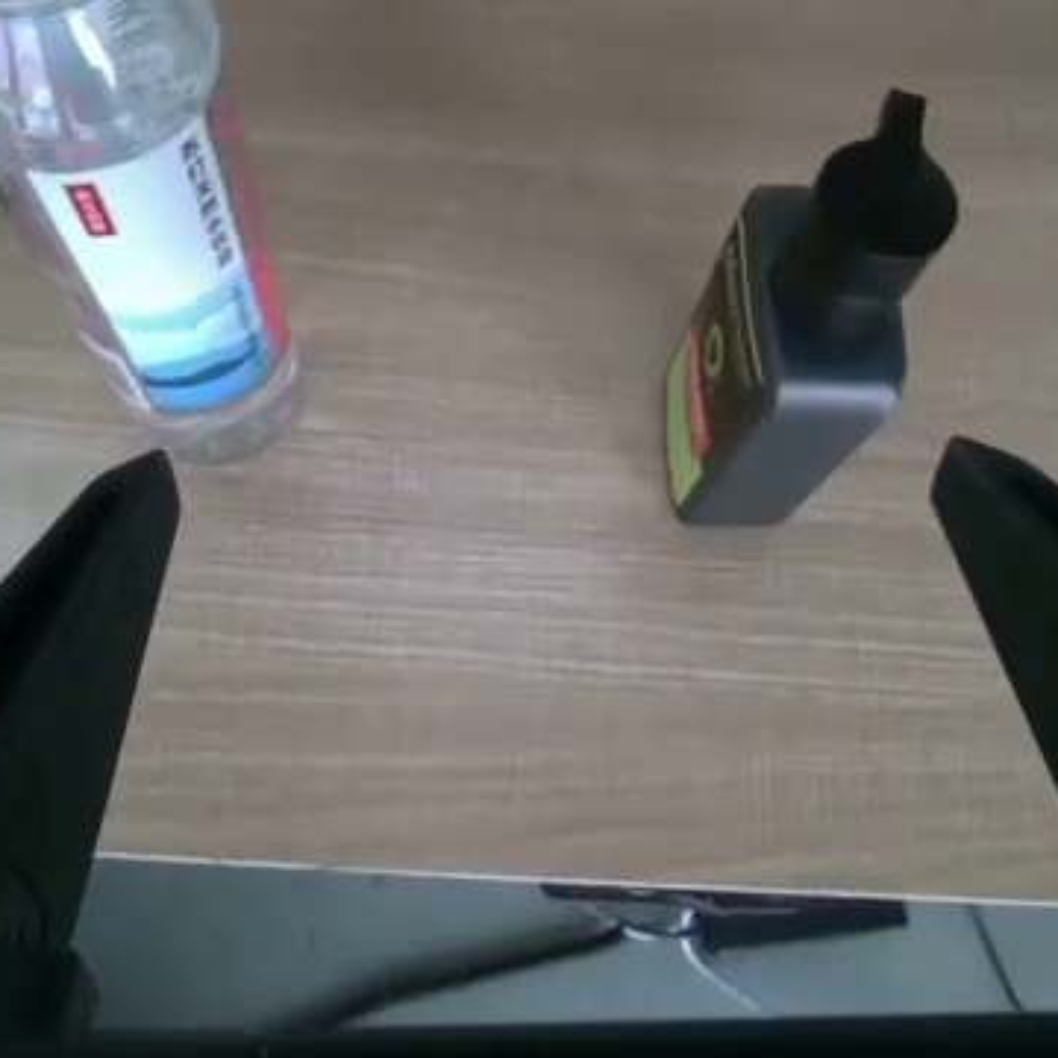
Operator: I need the width of the small black bottle at pixel (789, 371).
Robot: ~5.6cm
Operator: How far into the scene is the small black bottle at pixel (789, 371), counting from the camera?
Robot: ~22.5cm
